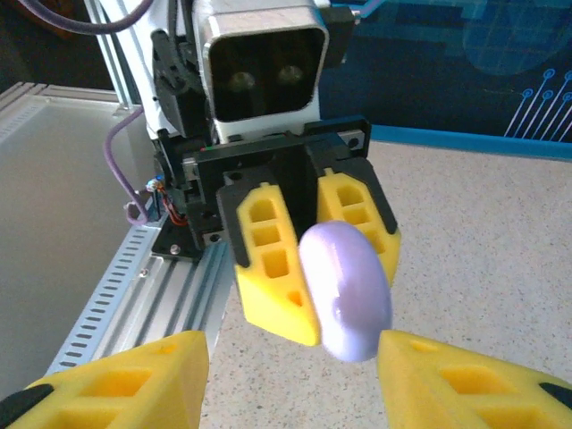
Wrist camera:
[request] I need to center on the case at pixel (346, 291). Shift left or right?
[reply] right
